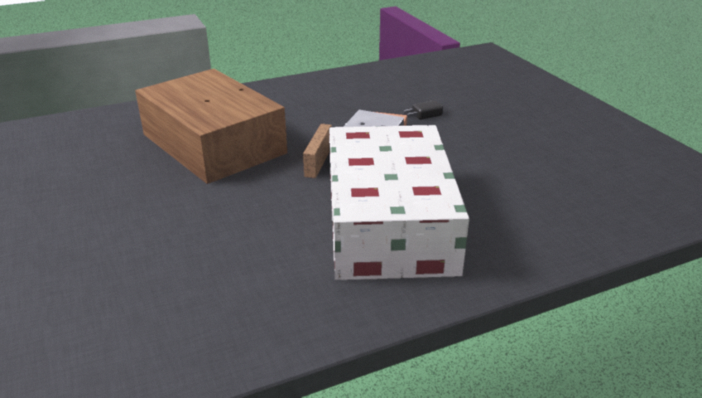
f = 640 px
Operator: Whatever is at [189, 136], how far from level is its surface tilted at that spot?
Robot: 90 deg
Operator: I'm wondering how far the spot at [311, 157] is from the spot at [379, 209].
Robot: 206 millimeters
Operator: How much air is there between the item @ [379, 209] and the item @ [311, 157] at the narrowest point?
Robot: 19 millimeters
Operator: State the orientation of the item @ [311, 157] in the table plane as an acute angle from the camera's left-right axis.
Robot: 77 deg
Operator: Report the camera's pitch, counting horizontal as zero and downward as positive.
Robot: 33 deg
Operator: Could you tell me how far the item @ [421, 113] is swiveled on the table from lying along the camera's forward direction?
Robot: 66 deg
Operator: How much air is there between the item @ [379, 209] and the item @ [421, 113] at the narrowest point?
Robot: 165 millimeters
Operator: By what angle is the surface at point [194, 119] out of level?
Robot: 0 deg
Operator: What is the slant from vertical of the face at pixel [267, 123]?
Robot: 0 deg
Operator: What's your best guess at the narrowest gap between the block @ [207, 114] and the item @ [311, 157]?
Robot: 41 millimeters
